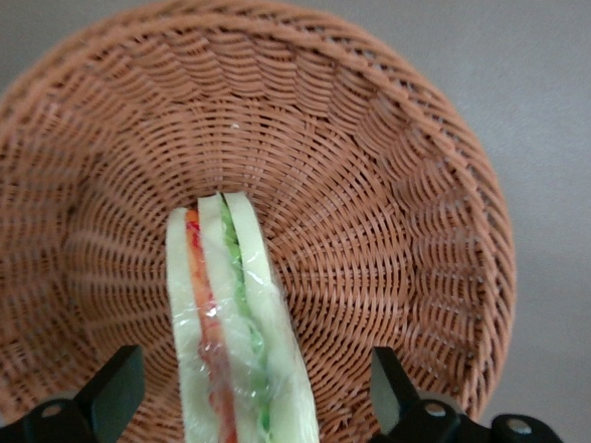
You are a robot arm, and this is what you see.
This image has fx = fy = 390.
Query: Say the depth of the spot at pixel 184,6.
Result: I'd say 174 mm.
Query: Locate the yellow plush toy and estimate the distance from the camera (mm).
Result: I can't spot any yellow plush toy.
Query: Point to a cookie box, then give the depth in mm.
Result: I don't see a cookie box.
